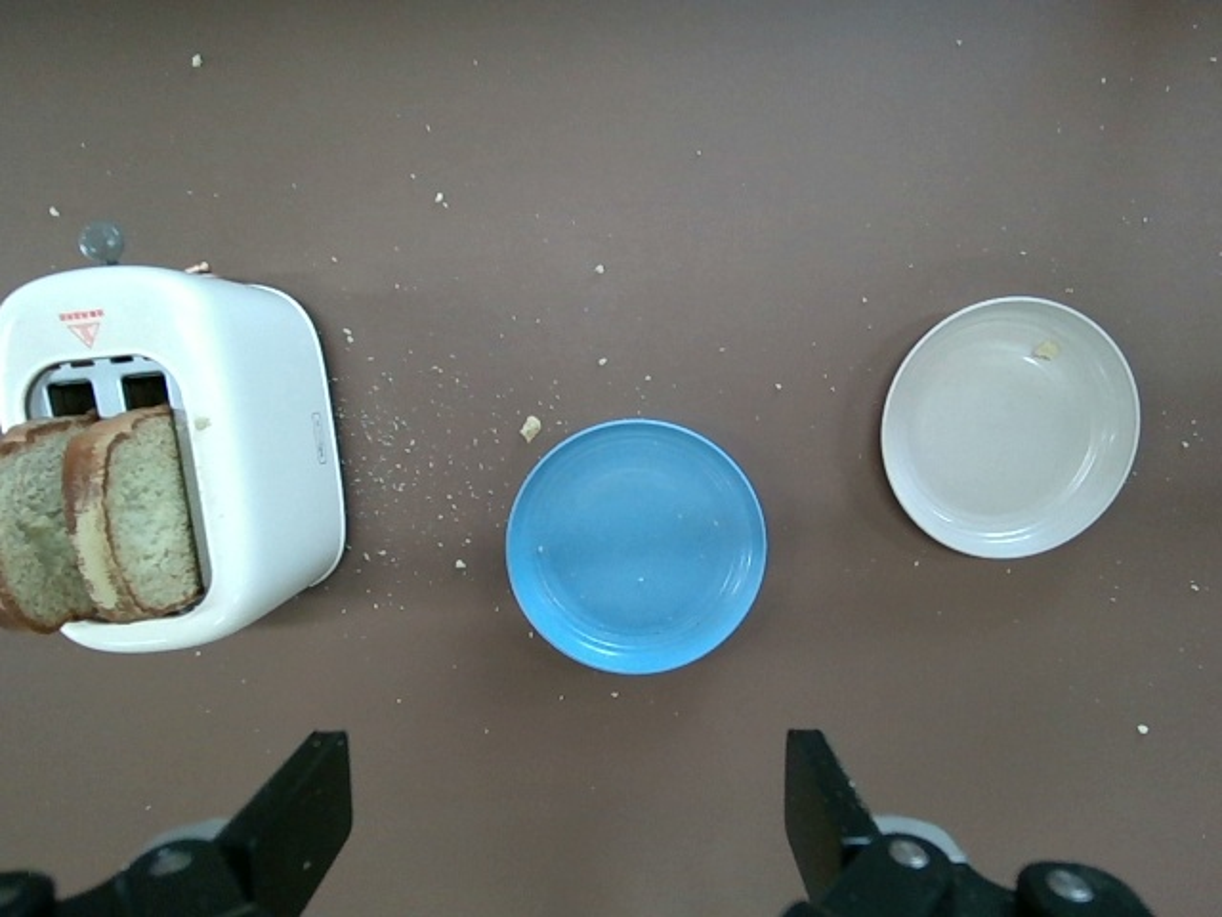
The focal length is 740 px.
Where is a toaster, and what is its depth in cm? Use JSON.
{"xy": [117, 339], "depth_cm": 40.5}
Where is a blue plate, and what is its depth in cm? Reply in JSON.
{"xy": [634, 543], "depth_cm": 58.0}
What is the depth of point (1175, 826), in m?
0.62
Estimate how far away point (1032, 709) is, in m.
0.60
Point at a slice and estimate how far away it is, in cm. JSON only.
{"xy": [125, 491], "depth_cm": 37.4}
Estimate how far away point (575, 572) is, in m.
0.58
